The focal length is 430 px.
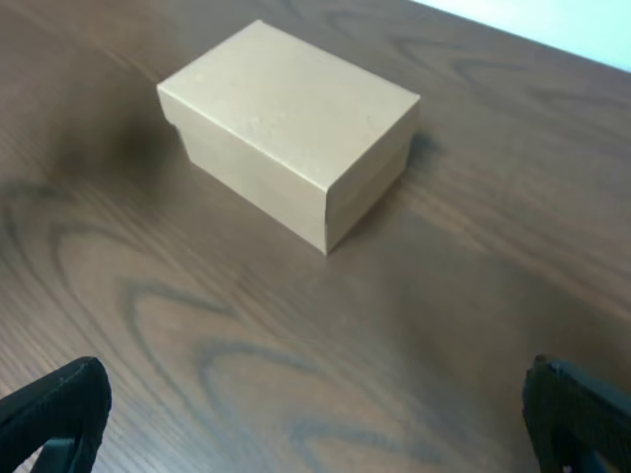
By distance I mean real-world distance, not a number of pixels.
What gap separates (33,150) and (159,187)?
0.169 metres

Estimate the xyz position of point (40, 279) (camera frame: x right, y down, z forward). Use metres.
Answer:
(-0.257, 0.040, 0.394)

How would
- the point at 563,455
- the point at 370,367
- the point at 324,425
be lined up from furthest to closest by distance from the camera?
the point at 370,367, the point at 324,425, the point at 563,455

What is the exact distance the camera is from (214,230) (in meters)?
0.418

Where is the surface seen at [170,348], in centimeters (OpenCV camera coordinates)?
(-12.1, 9.4, 35.6)

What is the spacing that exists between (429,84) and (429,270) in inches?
10.32

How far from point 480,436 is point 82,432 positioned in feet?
0.999

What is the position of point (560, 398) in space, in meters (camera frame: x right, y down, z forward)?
(0.048, 0.031, 0.082)

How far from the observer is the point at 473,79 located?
53.2 cm

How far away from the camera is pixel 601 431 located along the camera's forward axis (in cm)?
7.1

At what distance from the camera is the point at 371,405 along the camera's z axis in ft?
1.076

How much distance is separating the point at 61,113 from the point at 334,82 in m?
0.357

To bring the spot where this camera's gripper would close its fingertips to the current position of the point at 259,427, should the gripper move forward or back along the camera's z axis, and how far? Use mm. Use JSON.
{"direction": "forward", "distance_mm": 226}

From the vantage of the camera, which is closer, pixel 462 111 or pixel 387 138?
pixel 387 138

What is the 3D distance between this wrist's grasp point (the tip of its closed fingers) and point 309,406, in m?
0.253

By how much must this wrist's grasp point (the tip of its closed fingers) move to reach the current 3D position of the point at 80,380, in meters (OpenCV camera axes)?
(-0.046, -0.006, -0.011)

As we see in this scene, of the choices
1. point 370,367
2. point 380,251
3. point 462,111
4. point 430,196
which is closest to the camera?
point 370,367

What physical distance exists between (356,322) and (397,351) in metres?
0.041

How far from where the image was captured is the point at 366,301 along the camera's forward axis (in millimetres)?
375

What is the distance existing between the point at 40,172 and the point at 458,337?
0.463 meters

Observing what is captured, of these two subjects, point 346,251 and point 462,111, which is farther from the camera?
point 462,111

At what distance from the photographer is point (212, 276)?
0.391 m

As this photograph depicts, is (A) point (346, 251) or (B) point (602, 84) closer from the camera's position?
(A) point (346, 251)

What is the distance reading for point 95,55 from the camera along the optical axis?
0.579 meters

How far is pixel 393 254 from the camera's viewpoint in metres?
0.400

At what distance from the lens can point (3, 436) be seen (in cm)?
6.4

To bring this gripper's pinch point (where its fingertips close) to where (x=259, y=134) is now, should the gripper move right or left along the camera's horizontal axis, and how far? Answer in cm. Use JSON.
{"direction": "left", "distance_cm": 4.4}
